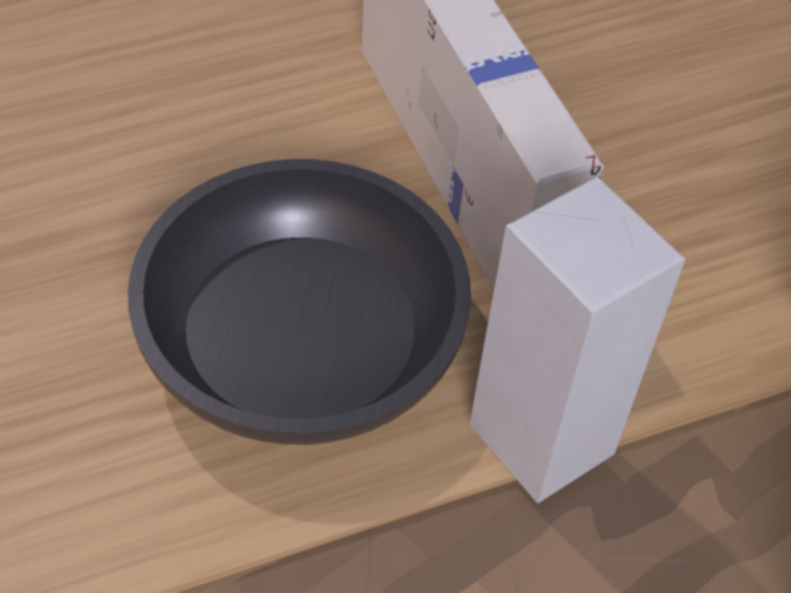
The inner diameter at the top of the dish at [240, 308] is 0.079 m.
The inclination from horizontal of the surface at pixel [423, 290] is 46 degrees.
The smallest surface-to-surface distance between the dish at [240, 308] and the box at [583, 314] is 0.008 m.
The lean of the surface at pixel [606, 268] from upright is 90 degrees.
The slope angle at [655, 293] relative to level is 90 degrees.
